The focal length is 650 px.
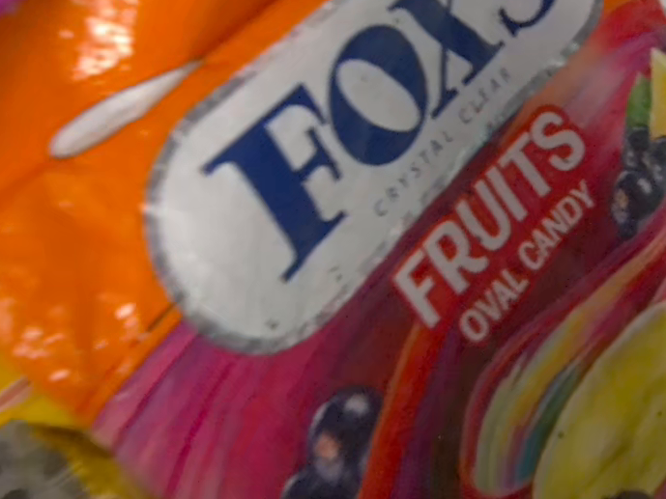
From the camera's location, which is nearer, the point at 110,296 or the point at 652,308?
the point at 110,296

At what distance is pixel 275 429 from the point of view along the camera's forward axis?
9.7 centimetres

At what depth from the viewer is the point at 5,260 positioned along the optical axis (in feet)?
0.292

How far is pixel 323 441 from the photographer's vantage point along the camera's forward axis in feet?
0.329

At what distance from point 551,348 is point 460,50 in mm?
52

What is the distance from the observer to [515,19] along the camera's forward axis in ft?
0.372

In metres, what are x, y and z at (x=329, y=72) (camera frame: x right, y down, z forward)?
(0.000, -0.026, 0.098)

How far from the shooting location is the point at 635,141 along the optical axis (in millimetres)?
126

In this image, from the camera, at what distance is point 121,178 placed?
0.088 meters

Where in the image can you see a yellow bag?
(68, 439)

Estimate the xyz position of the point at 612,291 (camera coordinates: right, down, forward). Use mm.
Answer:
(54, 7, 123)

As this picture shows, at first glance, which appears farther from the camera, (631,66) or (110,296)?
(631,66)

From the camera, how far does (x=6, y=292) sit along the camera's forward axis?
0.292 ft

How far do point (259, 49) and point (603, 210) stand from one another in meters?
0.072

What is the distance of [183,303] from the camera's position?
0.091 meters

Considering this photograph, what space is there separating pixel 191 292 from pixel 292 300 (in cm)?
1.5

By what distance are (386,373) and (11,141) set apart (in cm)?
6.2

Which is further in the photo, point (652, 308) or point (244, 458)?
point (652, 308)
